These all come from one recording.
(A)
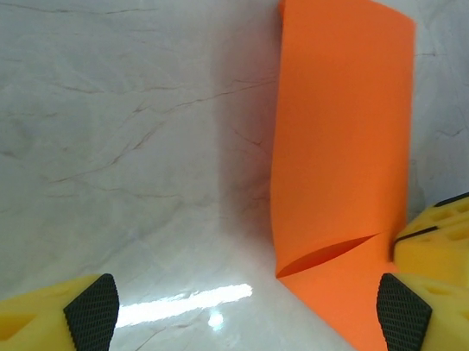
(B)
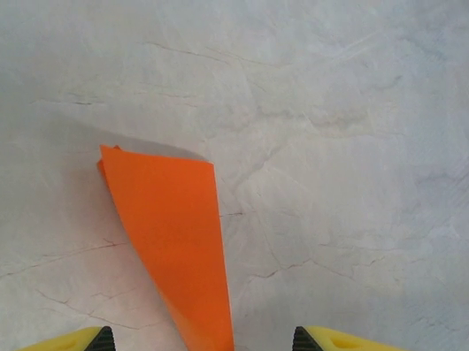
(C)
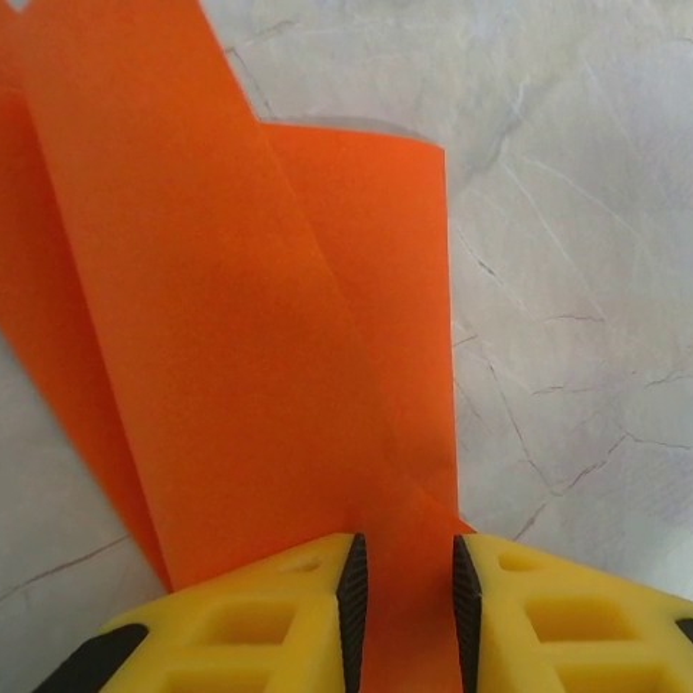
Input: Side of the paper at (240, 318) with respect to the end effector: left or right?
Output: left
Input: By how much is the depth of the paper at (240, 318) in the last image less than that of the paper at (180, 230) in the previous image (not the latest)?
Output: 139 mm
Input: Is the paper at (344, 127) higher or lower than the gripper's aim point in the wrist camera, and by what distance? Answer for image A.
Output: up 20 mm
